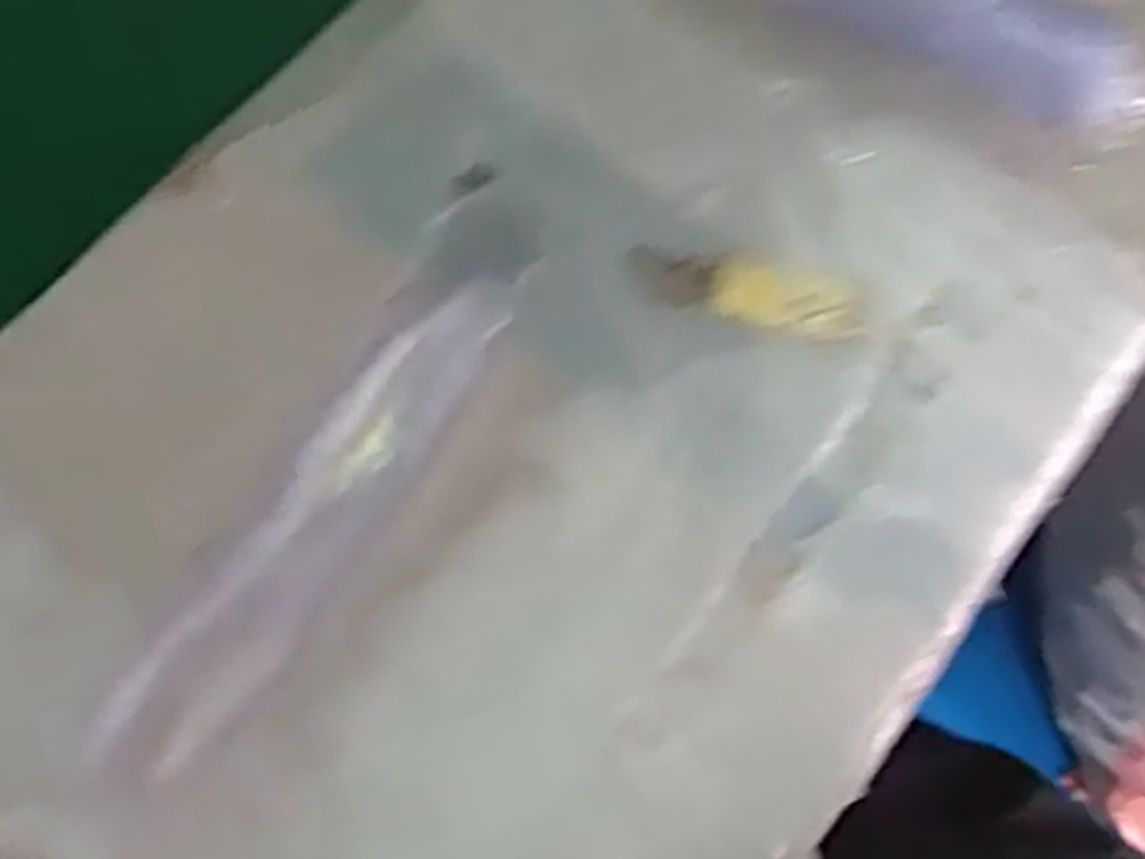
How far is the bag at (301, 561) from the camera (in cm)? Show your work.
Opposite edges: (504, 273), (124, 791)
True size ~ 22.8 cm
Apparent size = sqrt((504 - 124)**2 + (791 - 273)**2) = 642 px
Focal length ~ 1300 px
Depth = focal length * true size / apparent size = 1300 * 22.8 / 642 = 46.2 cm
